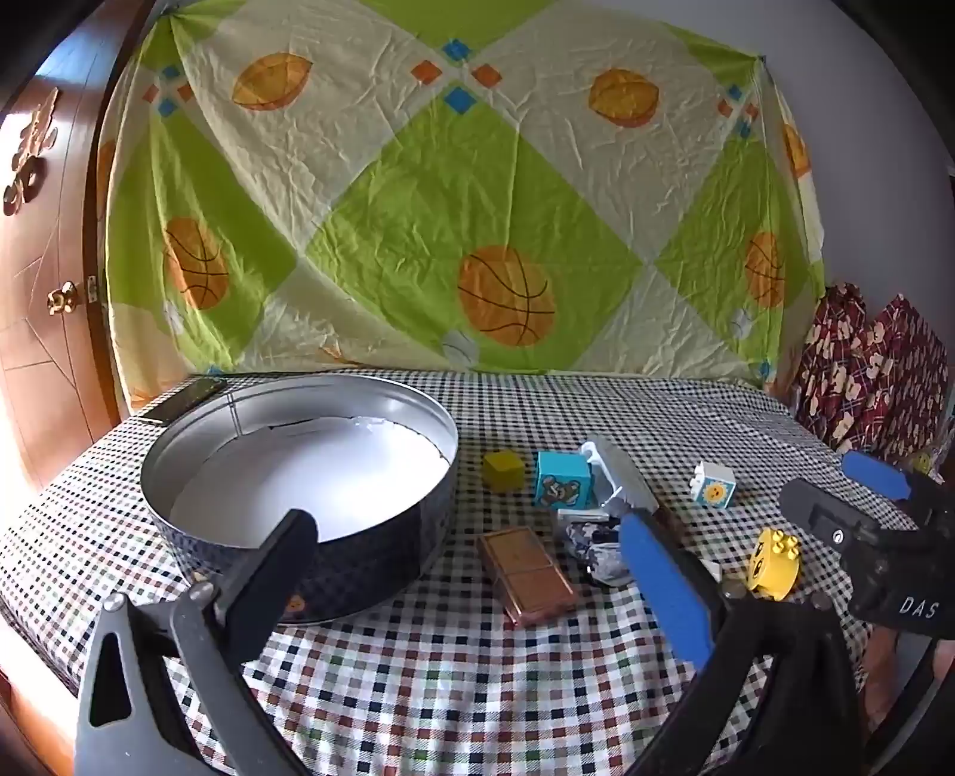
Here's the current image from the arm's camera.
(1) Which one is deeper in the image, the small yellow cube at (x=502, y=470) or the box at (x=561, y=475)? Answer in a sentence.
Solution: Seen from the camera, of the box at (x=561, y=475) and the small yellow cube at (x=502, y=470) the further one is the small yellow cube.
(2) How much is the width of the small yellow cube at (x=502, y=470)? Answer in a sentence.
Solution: The small yellow cube at (x=502, y=470) is roughly 0.037 meters across.
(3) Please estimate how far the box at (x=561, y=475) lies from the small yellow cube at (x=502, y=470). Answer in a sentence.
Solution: The vector from the box at (x=561, y=475) to the small yellow cube at (x=502, y=470) has a length of 0.071 meters.
